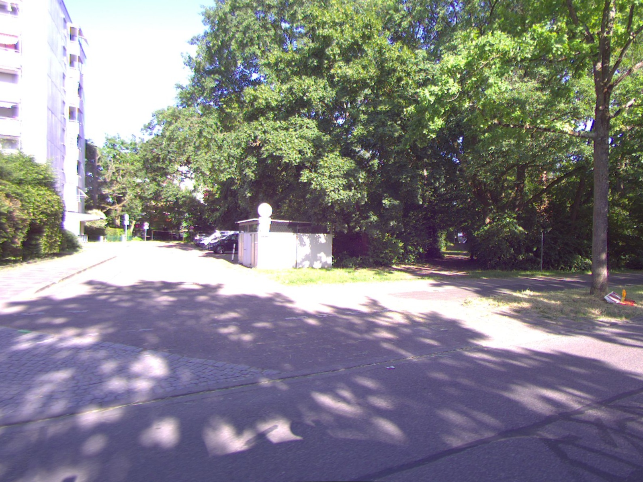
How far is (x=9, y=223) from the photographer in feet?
48.4

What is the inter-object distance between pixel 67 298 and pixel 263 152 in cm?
1057

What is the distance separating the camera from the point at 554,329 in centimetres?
720

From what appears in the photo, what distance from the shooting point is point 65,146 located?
44.6 meters

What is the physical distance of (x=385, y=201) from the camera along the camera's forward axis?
1695cm

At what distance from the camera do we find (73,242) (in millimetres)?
26587

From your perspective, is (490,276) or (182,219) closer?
(490,276)

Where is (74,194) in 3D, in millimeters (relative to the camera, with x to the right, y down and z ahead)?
(-28218, -5155, 47005)

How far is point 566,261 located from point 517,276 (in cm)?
1007

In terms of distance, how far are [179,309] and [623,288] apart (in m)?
12.5

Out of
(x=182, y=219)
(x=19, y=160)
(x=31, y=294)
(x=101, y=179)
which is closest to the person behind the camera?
(x=31, y=294)

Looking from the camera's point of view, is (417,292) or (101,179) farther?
(101,179)

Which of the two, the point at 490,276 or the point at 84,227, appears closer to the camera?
the point at 490,276

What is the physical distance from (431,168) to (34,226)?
1782 centimetres

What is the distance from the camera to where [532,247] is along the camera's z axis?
22.4 m

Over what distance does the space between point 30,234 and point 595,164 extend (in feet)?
70.0

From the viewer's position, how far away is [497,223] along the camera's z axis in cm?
2084

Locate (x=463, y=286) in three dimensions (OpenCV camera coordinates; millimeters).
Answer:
(4383, 1337, 12011)

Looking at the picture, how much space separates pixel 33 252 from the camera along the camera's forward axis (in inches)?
694

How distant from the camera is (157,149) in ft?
178

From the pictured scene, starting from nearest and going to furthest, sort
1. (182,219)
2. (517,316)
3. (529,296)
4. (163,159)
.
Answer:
(517,316), (529,296), (163,159), (182,219)

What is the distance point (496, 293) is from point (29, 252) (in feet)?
59.0

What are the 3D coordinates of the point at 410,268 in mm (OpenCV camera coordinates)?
(4205, 1248, 18385)
